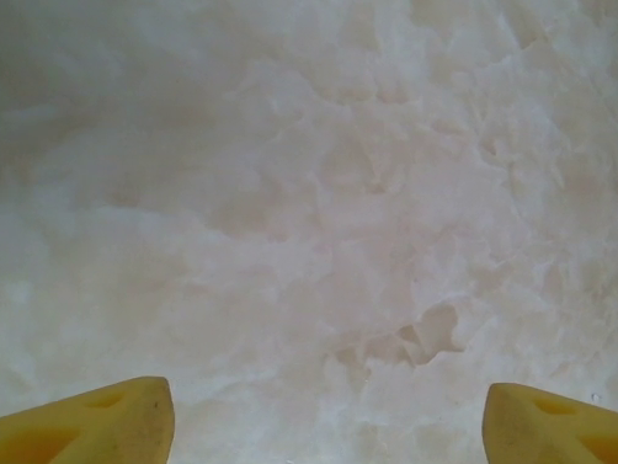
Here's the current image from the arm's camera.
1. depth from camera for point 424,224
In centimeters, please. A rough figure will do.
24 centimeters
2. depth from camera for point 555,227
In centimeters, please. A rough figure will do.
30 centimeters
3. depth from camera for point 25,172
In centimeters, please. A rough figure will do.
15 centimeters
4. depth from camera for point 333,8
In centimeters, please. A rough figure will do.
22 centimeters
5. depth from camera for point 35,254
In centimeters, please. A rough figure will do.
15 centimeters
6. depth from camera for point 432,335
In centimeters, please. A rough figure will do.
24 centimeters
